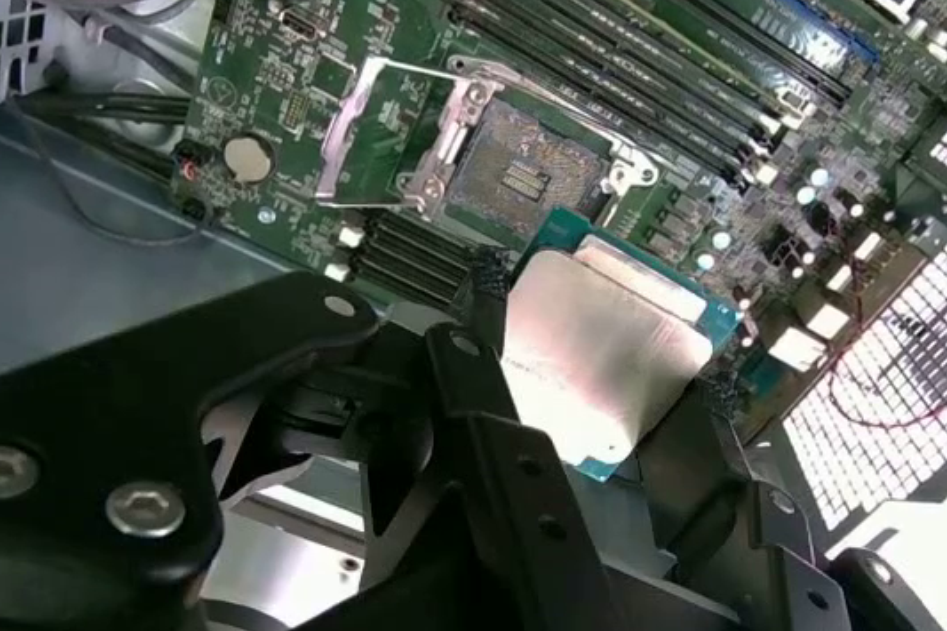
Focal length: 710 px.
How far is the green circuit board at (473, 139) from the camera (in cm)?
31.3
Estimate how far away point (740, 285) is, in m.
0.346
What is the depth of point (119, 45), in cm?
30.3
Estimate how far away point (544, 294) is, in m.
0.139
